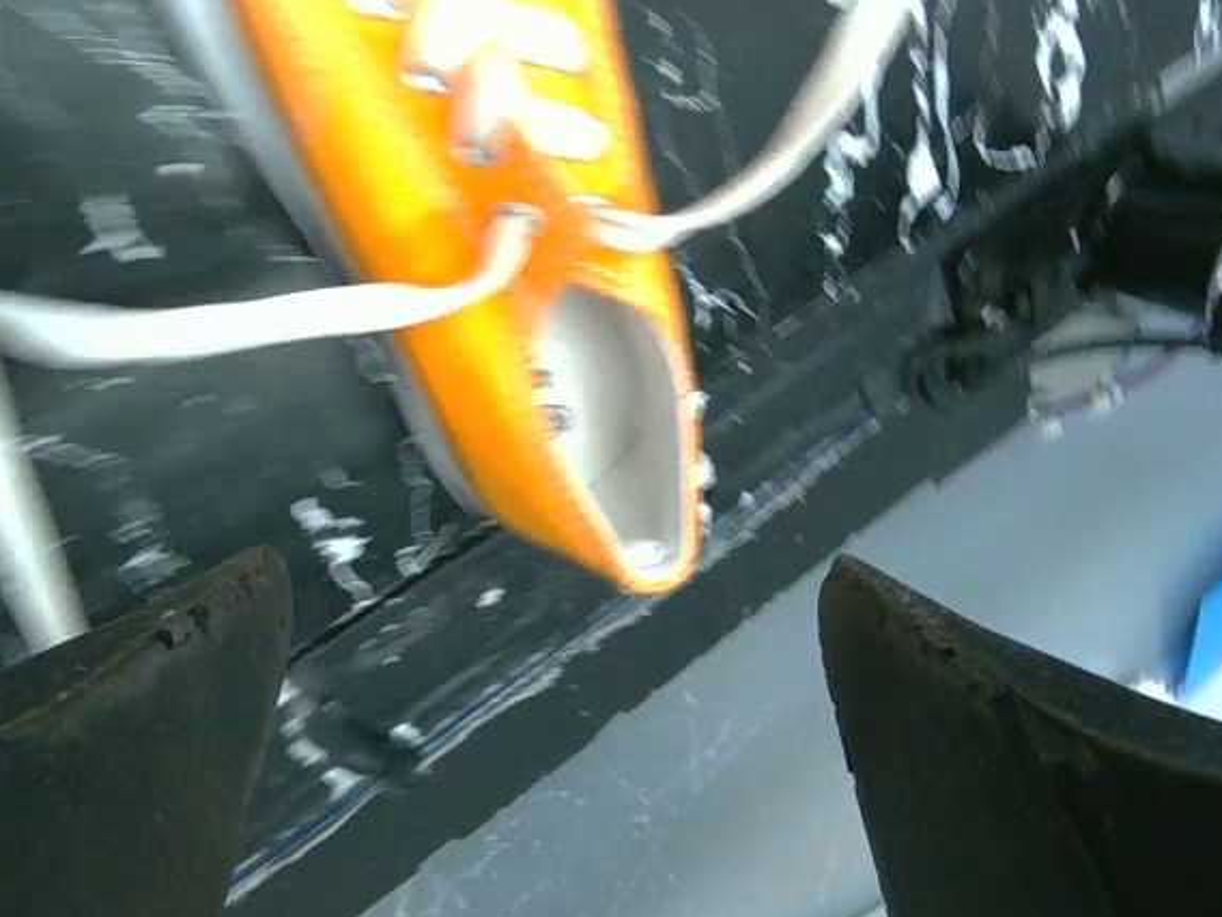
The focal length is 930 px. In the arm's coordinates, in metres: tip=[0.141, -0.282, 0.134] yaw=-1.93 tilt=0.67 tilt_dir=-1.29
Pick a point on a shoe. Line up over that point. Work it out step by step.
Shoe: at (409, 54)
Where the gripper would land: (304, 328)
Gap right in the image ≈ 0.015 m
Gap up in the image ≈ 0.069 m
Image right, in the arm's axes = (cos(yaw), sin(yaw)) = (cos(-1.93), sin(-1.93)) = (-0.352, -0.936)
Image up, in the arm's axes = (-sin(yaw), cos(yaw)) = (0.936, -0.352)
Move = gap right × image right + gap up × image up = 0.015 × (-0.352, -0.936) + 0.069 × (0.936, -0.352) = (0.059, -0.038) m
Goal = tip + move = (0.141, -0.282) + (0.059, -0.038) = (0.200, -0.320) m
Distance to move = √(0.059² + (-0.038)²) = 0.070 m
Already lined up (within 0.02 m)? 0.070 ≥ 0.02, so no
